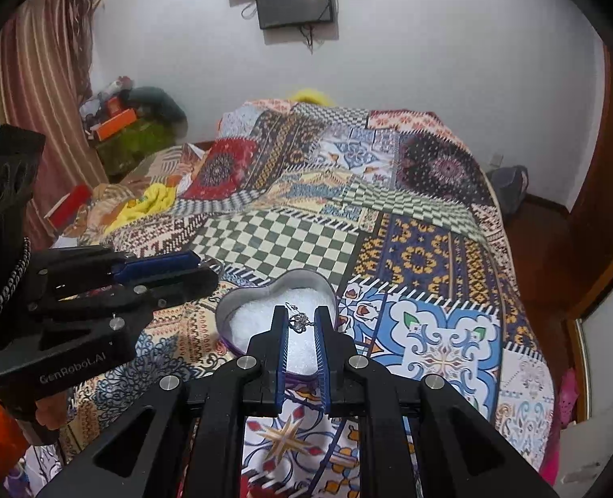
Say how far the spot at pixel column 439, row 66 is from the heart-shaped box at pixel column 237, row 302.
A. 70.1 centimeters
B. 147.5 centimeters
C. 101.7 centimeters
B.
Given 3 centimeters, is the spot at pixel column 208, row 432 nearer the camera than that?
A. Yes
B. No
B.
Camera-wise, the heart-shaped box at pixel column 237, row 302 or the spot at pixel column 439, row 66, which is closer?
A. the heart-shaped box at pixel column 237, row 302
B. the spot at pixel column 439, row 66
A.
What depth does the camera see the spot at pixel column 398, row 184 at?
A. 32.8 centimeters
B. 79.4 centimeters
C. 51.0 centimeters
C.
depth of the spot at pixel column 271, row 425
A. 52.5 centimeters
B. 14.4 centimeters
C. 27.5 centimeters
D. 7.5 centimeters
B.
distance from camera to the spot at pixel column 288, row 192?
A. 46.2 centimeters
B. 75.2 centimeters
A.
